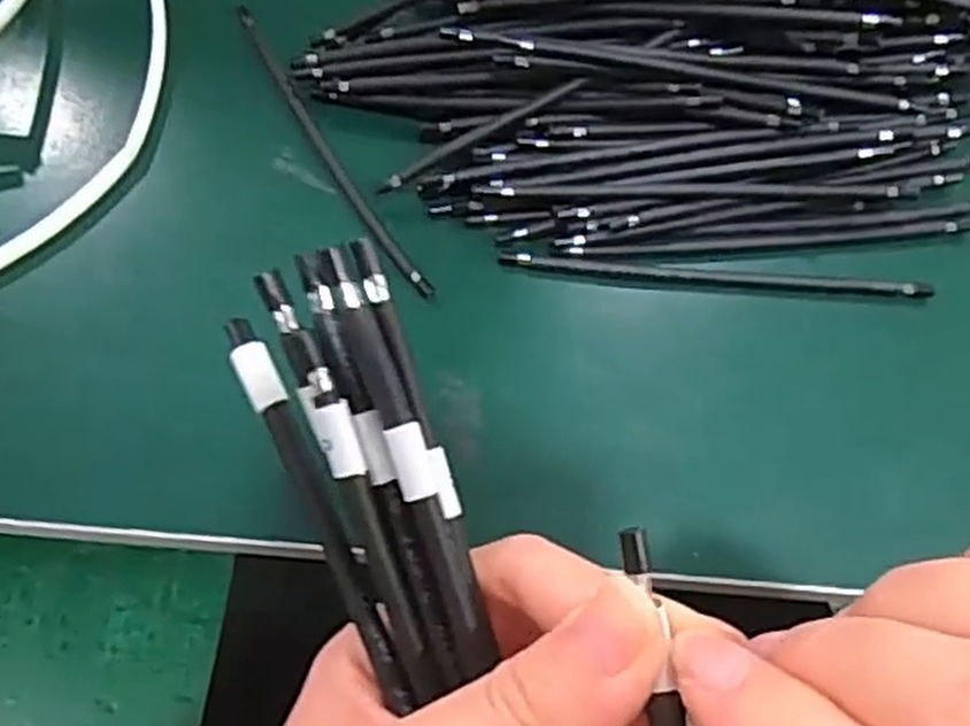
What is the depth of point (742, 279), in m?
0.346
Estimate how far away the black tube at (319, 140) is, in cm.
36.8
